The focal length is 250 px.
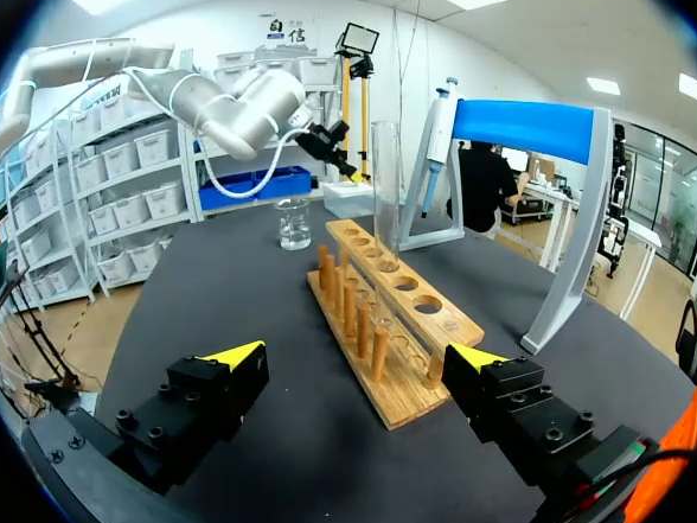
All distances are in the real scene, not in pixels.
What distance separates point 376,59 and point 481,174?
1714 mm

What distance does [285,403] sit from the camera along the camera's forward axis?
187 millimetres

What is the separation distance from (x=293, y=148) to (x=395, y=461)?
2420 millimetres

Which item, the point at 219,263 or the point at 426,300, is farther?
the point at 219,263

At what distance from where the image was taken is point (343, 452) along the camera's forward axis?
14.7 cm

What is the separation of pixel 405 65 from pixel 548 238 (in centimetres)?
224.5

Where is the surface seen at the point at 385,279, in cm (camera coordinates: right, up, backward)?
(3.1, -1.5, -20.4)

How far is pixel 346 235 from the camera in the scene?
290 millimetres

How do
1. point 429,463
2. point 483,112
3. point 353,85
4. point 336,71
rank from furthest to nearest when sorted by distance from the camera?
point 353,85
point 336,71
point 483,112
point 429,463

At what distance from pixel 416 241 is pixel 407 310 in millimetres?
296

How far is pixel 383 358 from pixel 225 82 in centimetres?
200.7

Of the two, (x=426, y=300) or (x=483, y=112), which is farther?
(x=483, y=112)

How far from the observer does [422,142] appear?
369mm

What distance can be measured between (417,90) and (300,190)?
1840mm

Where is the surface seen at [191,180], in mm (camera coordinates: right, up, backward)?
(-1135, 572, -1476)

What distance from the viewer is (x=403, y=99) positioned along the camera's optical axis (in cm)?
224.3

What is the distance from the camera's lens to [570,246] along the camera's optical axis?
17.2 centimetres

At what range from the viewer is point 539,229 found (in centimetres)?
264.5

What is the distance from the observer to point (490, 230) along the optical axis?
1514 mm

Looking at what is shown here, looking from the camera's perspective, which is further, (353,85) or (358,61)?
(353,85)

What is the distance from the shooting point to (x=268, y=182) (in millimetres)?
1642

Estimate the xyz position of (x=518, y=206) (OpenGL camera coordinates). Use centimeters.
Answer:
(224.8, 71.9, -270.3)

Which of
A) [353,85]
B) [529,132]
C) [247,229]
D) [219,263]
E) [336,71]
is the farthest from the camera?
[353,85]
